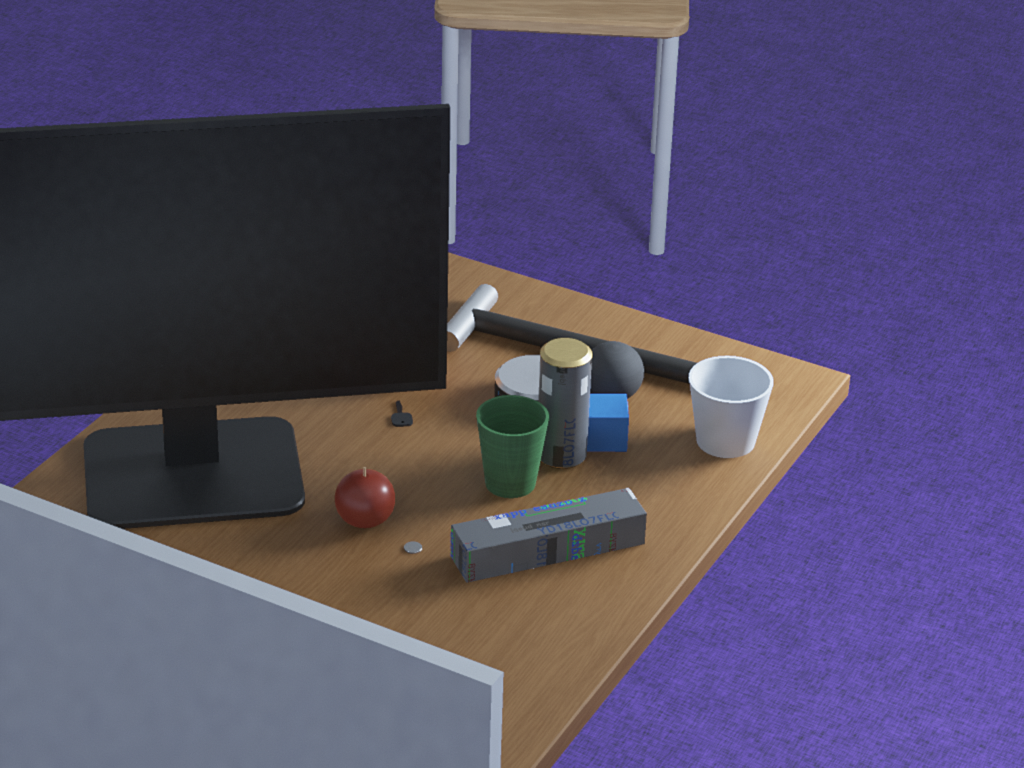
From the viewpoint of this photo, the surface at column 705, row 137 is 5.0 m away.
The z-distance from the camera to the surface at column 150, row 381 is 2.6 m.
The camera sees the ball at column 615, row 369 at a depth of 2.7 m.
